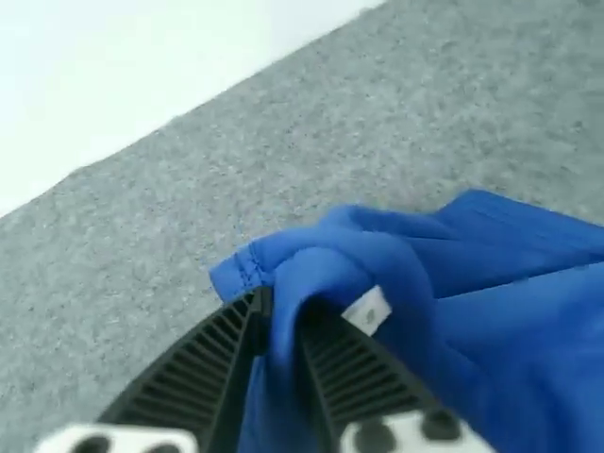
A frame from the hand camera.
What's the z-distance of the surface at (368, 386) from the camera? 3.5 inches.
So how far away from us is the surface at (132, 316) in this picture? 12.2 inches.
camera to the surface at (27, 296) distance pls 13.8 inches.
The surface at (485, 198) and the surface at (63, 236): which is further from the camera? The surface at (63, 236).
